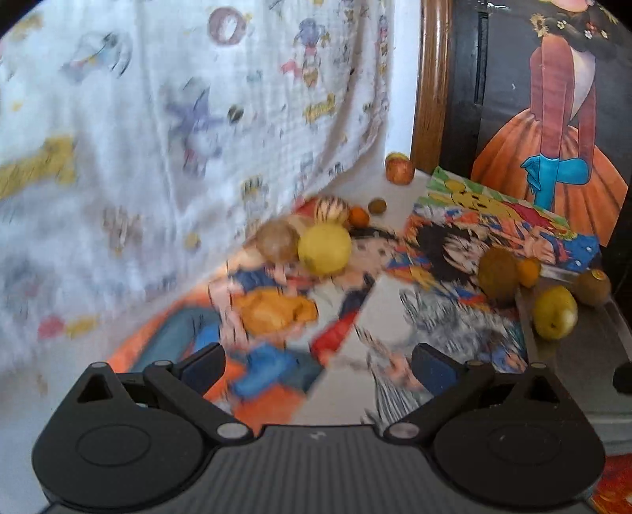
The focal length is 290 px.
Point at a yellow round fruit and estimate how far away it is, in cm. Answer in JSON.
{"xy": [326, 243], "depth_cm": 28.4}
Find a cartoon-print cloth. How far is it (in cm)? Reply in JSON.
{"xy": [158, 127], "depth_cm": 14.9}
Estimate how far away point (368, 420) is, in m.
0.166
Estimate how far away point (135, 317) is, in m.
0.206
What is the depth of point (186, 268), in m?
0.220
